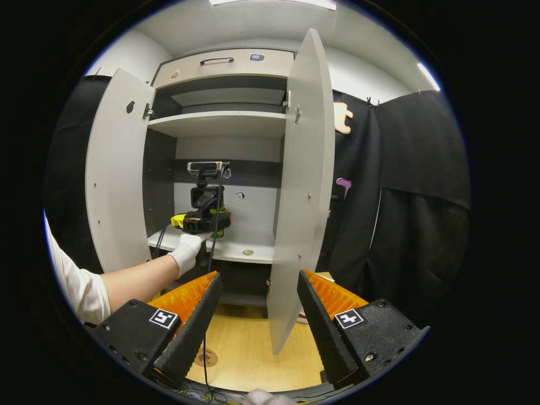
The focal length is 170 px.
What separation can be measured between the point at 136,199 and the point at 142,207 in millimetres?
50

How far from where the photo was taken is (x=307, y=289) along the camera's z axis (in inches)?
4.34

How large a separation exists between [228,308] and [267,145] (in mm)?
825

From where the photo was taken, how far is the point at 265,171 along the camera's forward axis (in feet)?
2.426

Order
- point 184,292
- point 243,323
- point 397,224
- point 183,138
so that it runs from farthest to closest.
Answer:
point 397,224 → point 183,138 → point 243,323 → point 184,292

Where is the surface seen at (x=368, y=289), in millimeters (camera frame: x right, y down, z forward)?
(842, 774, 1020)

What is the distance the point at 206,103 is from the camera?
0.591m

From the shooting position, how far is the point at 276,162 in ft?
2.402

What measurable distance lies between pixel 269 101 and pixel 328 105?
0.529 meters

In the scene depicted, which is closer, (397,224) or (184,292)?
(184,292)

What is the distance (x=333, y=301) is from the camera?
89 mm

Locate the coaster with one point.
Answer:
[205, 356]

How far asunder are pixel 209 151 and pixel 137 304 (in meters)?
0.748

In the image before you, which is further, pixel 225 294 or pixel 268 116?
pixel 225 294

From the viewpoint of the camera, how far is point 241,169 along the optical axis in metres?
0.730

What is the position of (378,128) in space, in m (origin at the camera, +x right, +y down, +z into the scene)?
(0.882, -0.692, 0.977)

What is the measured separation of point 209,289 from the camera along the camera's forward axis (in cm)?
10.8

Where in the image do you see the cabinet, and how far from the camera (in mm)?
(228, 121), 470 mm

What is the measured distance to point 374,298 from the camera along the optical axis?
92.0 cm
